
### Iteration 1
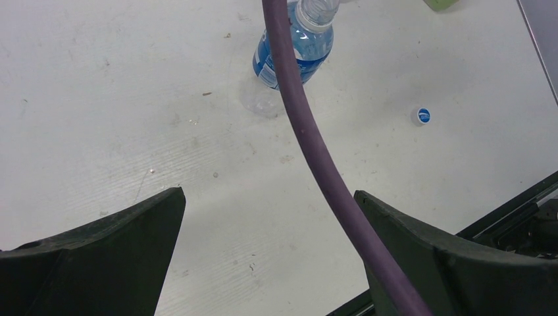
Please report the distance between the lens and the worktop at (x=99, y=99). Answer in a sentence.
That's 341 millimetres.

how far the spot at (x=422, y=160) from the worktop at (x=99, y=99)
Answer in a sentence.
I get 489 millimetres.

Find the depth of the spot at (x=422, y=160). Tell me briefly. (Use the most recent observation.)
482 millimetres from the camera.

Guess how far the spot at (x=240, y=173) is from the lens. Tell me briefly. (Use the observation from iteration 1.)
383 millimetres from the camera.


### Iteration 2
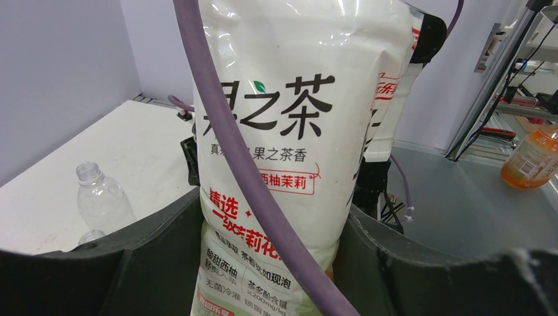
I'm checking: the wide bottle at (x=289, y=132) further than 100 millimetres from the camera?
No.

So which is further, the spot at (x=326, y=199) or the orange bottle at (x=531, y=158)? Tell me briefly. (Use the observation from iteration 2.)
The orange bottle at (x=531, y=158), by depth.

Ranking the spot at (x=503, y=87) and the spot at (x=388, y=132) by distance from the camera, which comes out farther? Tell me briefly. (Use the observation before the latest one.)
Farther: the spot at (x=503, y=87)

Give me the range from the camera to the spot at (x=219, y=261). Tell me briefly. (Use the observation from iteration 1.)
Close to 361 millimetres.

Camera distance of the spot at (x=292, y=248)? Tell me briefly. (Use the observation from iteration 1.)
About 393 millimetres.

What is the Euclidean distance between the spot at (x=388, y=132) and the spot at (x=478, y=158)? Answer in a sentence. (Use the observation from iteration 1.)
It comes to 203 millimetres.

